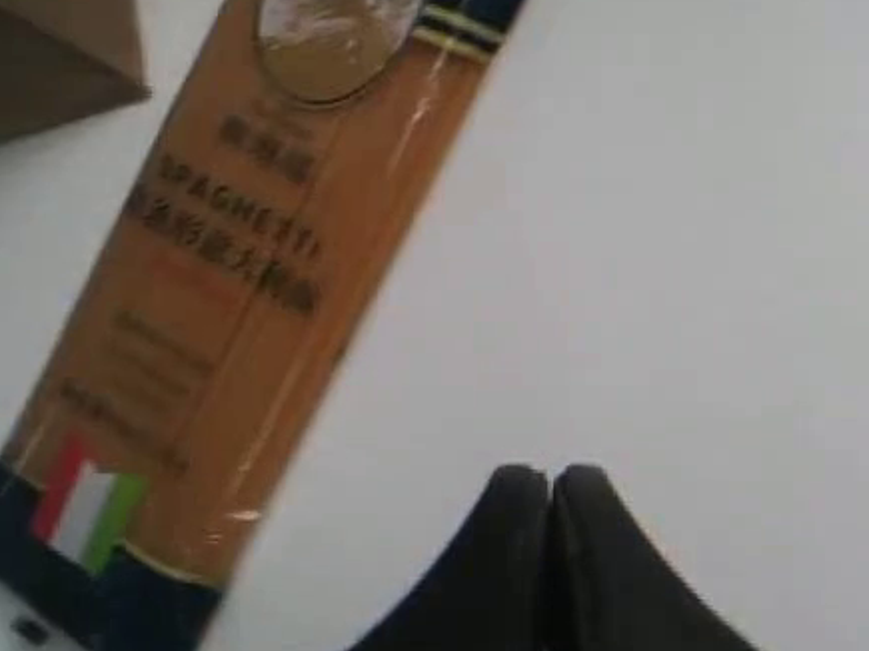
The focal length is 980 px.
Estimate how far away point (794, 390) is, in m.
0.279
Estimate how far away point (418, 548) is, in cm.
29.8
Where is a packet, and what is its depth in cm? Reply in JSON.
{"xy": [358, 34], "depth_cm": 29.7}
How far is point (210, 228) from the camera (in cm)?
30.1
